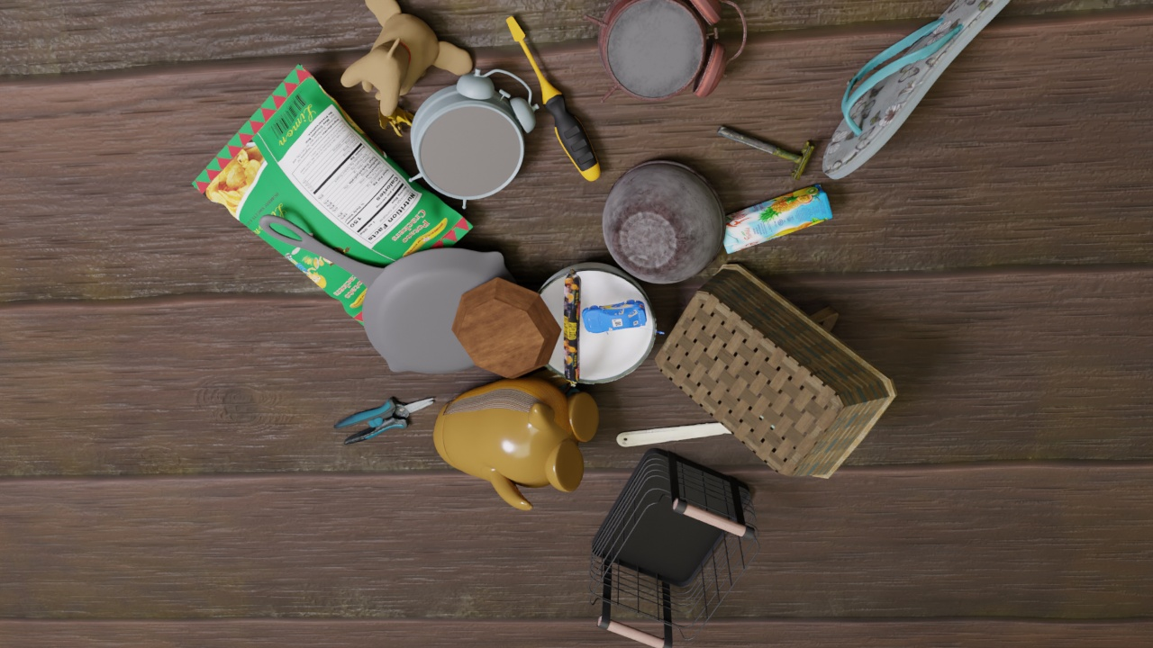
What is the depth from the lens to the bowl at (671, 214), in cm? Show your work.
Opposite edges: (663, 160), (663, 284)
Real span parallel to the image plane ≈ 14.0 cm
Span in pixels = 284 - 160 = 124 px
Focal length ≈ 830 px
Depth = focal length · real span / span in pixels = 830 · 14.0 / 124 = 93.7 cm
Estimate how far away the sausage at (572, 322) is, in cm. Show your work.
Opposite edges: (572, 270), (571, 384)
Real span parallel to the image plane ≈ 13.2 cm
Span in pixels = √((572 - 571)² + (384 - 270)²) = 114 px
Depth = focal length · real span / span in pixels = 830 · 13.2 / 114 = 96.1 cm
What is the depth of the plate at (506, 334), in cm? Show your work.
Opposite edges: (457, 306), (554, 348)
Real span parallel to the image plane ≈ 12.4 cm
Span in pixels = √((554 - 457)² + (348 - 306)²) = 106 px
Depth = focal length · real span / span in pixels = 830 · 12.4 / 106 = 97.1 cm
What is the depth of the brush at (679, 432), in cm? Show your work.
Opposite edges: (615, 440), (727, 429)
Real span parallel to the image plane ≈ 15.1 cm
Span in pixels = √((727 - 615)² + (440 - 429)²) = 113 px
Depth = focal length · real span / span in pixels = 830 · 15.1 / 113 = 110.9 cm
